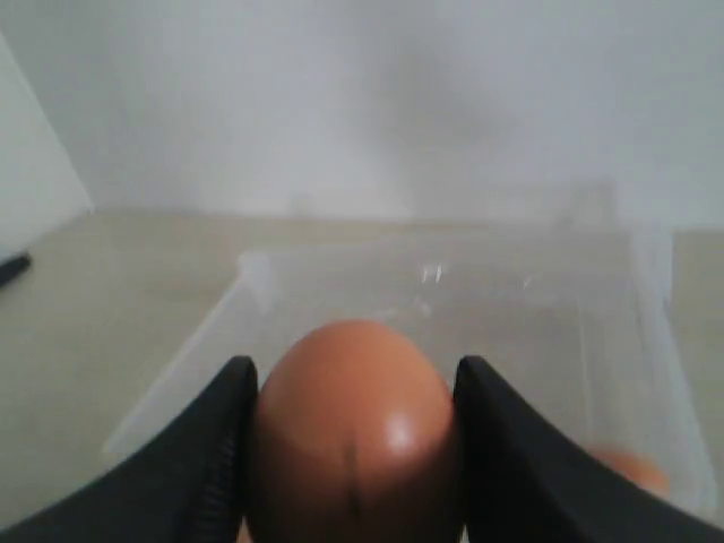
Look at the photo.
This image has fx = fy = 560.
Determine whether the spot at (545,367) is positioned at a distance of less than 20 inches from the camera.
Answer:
yes
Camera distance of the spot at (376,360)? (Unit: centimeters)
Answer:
9.6 centimeters
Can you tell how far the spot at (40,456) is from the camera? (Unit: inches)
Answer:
17.6 inches
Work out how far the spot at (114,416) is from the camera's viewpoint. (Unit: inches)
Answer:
18.7 inches
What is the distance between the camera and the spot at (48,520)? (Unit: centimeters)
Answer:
6.4 centimeters
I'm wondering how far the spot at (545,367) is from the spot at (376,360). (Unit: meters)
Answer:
0.341 meters
